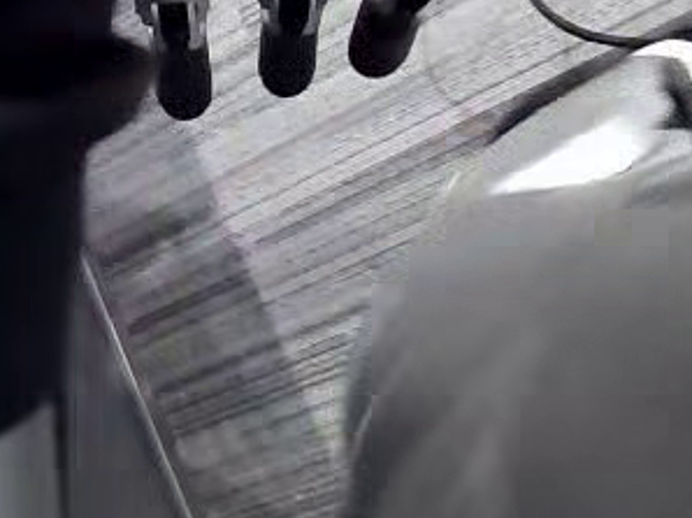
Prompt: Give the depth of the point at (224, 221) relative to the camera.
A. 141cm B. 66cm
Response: B. 66cm

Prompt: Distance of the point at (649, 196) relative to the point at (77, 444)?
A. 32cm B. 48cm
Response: A. 32cm

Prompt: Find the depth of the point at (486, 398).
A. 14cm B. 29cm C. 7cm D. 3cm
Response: A. 14cm

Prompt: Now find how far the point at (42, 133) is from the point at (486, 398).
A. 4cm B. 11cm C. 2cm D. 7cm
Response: B. 11cm

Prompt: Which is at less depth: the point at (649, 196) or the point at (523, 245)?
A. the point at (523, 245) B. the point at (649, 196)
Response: B. the point at (649, 196)

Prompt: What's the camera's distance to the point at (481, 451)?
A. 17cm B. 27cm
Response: A. 17cm

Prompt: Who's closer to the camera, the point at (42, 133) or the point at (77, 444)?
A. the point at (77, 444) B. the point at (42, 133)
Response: B. the point at (42, 133)

